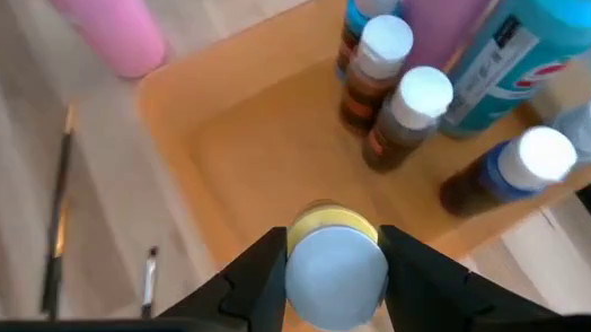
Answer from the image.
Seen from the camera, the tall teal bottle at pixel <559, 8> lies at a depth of 15.2 cm.
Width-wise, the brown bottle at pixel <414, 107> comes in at 3.0 cm.
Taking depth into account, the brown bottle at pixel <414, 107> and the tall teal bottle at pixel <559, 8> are 7.1 cm apart.
